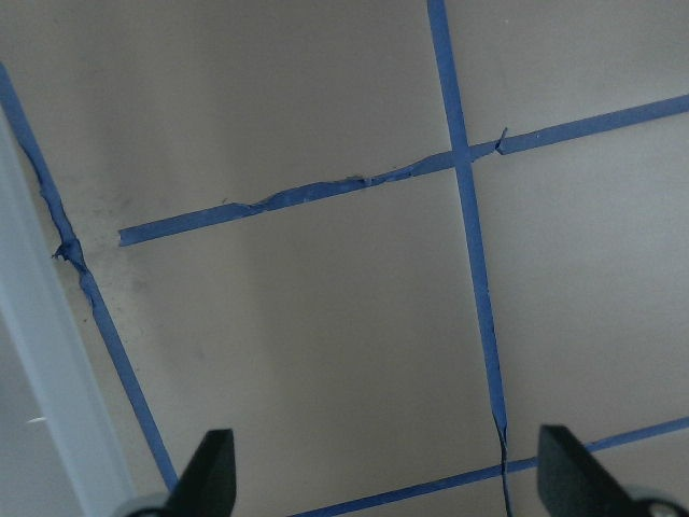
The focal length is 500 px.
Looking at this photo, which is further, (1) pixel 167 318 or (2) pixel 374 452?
(2) pixel 374 452

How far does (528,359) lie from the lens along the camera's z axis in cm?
35.0

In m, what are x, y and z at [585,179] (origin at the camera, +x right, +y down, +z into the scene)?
(0.147, -0.048, 0.313)

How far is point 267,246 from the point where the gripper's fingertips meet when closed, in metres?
0.174

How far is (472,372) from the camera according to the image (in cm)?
35.0

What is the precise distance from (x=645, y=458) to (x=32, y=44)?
49.9 centimetres

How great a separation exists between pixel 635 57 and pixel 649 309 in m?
0.169

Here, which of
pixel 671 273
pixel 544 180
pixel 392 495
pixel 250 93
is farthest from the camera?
pixel 392 495

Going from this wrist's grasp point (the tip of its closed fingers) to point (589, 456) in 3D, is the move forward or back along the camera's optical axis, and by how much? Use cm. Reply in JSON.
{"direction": "back", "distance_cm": 3.5}

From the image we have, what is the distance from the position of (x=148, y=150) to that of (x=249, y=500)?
25.8 cm

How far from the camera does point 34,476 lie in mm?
344

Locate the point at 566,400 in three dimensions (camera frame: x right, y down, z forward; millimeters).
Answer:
(158, 106, 364)

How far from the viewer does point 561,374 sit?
1.170 ft

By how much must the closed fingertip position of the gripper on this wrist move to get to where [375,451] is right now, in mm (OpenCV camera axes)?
(7, 84, 204)

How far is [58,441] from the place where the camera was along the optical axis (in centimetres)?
33.7

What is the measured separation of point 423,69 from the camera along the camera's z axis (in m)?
0.285

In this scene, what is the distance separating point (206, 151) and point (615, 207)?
25.8cm

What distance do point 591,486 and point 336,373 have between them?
9.36 inches

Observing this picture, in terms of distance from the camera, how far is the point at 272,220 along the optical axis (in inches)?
11.96

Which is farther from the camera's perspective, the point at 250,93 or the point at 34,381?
the point at 34,381

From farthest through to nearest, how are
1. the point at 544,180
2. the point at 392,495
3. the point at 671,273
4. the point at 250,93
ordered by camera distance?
the point at 392,495 → the point at 671,273 → the point at 544,180 → the point at 250,93

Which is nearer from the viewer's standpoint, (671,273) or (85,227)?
(85,227)

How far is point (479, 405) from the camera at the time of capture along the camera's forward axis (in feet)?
1.178

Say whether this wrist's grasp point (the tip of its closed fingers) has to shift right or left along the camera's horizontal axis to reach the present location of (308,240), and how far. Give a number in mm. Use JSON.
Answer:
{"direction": "left", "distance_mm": 37}

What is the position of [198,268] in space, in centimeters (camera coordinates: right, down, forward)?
(-9.5, 0.8, 30.9)

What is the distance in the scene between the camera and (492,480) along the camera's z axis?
1.251 feet

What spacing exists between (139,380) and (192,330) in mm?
52
